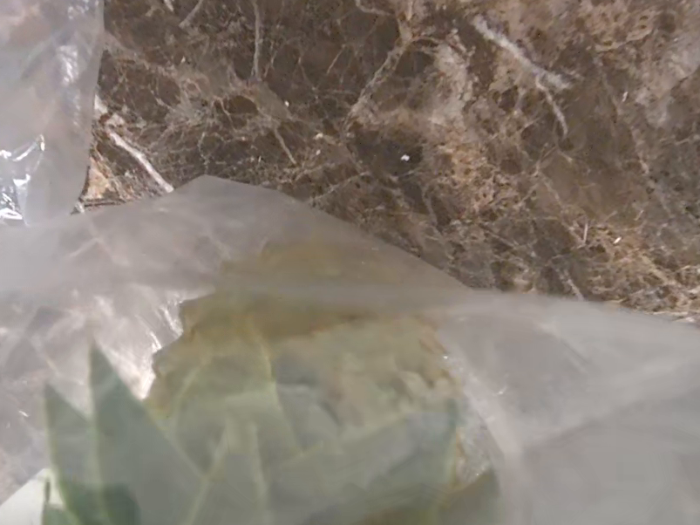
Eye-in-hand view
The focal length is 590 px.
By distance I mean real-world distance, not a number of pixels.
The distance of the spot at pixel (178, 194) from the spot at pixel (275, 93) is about 6.3 cm.
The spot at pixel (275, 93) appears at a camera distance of 27.9 cm.
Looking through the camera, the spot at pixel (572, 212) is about 28.8 cm away.
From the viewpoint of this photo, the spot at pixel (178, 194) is 28.0 cm away.
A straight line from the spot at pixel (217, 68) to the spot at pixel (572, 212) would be 17.0 cm long.
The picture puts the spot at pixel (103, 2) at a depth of 27.2 cm.
